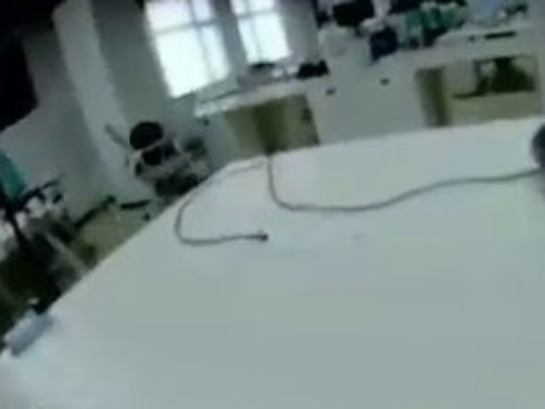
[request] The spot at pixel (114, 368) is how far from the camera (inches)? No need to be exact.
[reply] 23
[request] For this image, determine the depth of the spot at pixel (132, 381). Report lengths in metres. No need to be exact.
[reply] 0.53
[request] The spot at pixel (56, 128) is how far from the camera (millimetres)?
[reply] 3999
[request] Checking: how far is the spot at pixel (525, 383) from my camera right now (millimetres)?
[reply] 315
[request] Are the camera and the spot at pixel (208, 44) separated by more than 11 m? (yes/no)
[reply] No
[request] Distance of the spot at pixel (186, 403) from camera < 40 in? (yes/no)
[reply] Yes
